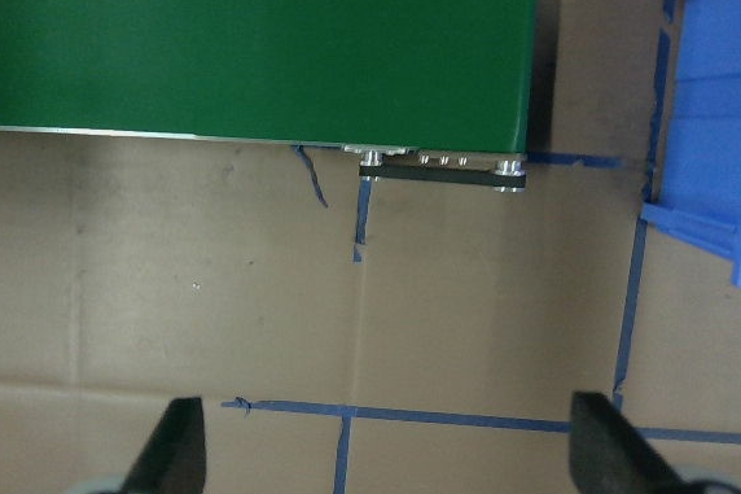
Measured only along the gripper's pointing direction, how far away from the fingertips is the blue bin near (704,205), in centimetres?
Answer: 27.9
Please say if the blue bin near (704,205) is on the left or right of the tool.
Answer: right
